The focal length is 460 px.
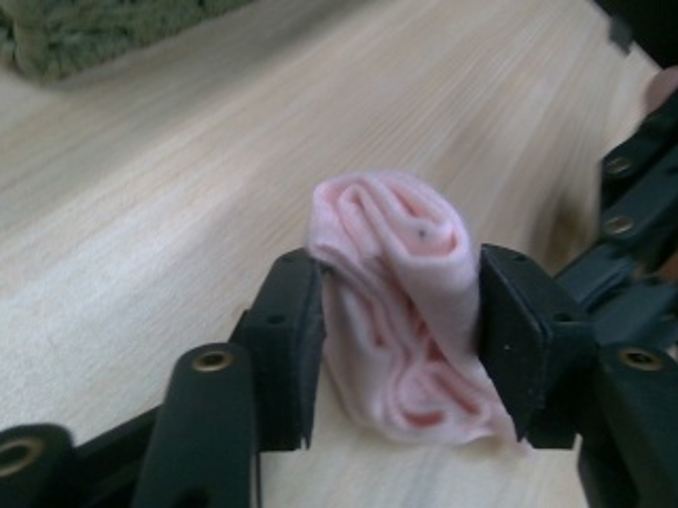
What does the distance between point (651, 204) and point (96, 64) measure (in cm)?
15.4

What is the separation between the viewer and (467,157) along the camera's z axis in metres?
0.188

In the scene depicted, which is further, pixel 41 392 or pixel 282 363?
pixel 41 392

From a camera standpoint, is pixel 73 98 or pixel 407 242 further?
pixel 73 98

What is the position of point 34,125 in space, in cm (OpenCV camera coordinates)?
(-7.4, -3.1, 11.5)

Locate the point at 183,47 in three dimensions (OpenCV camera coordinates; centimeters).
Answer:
(-4.9, -6.5, 14.6)

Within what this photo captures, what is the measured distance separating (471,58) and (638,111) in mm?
154

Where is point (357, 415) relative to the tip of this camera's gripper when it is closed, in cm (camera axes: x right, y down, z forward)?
(-0.9, 3.3, 0.2)

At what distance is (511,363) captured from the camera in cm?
7.5

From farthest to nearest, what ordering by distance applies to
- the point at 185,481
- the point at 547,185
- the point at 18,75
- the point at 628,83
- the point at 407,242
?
the point at 628,83 > the point at 547,185 > the point at 18,75 > the point at 407,242 > the point at 185,481

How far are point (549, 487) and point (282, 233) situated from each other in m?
0.110

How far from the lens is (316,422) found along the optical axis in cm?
11.3

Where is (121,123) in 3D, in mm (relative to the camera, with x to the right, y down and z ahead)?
(-58, -35, 125)

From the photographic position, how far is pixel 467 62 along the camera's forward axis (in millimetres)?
222

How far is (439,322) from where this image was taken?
88 mm

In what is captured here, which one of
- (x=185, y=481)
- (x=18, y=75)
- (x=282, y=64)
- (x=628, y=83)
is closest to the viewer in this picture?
(x=185, y=481)

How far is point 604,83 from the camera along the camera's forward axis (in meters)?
0.291

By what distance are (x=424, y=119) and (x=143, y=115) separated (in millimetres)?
108

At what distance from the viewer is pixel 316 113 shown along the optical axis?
0.524 feet

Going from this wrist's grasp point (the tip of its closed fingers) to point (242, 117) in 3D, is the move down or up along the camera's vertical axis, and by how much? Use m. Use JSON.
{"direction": "up", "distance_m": 0.050}

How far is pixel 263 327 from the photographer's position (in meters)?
0.067

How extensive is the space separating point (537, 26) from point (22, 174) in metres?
0.290

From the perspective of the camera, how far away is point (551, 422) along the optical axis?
0.066 metres

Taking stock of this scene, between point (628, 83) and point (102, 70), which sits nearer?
point (102, 70)

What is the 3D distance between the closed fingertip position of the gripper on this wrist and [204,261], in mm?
49

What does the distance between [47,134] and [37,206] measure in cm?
2.1

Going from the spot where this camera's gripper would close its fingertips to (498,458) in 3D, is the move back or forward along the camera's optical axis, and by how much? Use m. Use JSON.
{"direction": "forward", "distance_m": 0.018}
